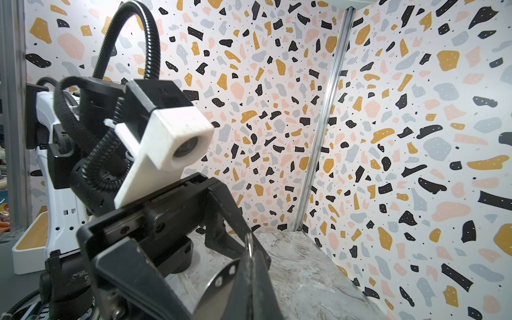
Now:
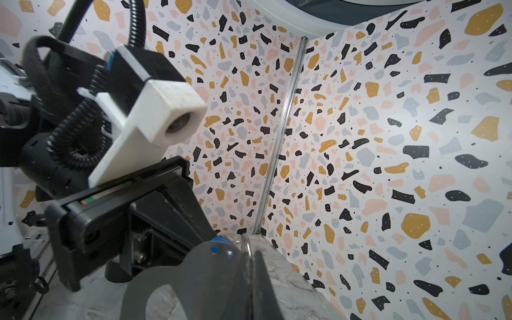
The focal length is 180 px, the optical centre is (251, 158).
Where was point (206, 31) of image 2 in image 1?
[239, 22]
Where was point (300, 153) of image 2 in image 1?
[347, 144]
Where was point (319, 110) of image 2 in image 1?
[371, 94]
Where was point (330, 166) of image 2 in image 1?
[385, 159]
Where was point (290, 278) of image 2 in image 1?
[336, 283]
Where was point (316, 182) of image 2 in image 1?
[367, 178]
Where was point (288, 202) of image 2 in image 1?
[333, 199]
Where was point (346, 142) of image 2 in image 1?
[409, 131]
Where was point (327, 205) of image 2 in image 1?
[382, 205]
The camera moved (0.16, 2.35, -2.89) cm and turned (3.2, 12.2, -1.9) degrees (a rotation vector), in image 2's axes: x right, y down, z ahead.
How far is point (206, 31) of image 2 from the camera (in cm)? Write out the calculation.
Same point in image 1: (239, 22)
Lens distortion: small, but non-square pixels can throw off triangulation
Depth ≈ 70.1 cm
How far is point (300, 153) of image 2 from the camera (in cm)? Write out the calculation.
Same point in image 1: (347, 144)
Lens distortion: small
Without the rotation = (347, 144) rotated by (-3.2, -12.2, 1.9) degrees = (302, 157)
Parallax in y = 157 - 153 = 4 px, too small to triangulate
Depth ≈ 83.1 cm
